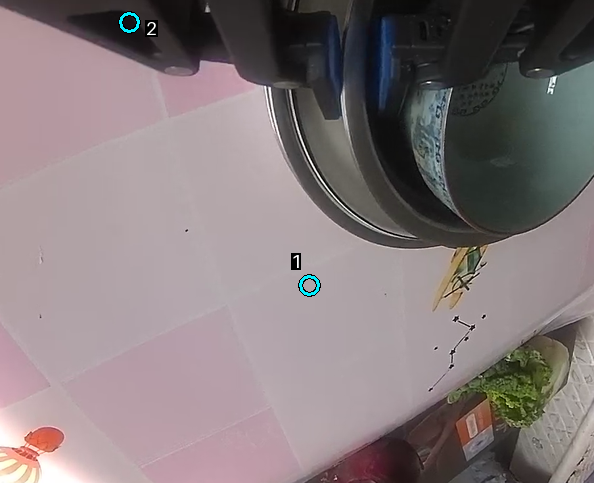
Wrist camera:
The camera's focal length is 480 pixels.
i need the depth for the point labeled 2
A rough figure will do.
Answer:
8cm
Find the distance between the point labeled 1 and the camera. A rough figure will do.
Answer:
26cm
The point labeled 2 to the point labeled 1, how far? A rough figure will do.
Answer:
20cm
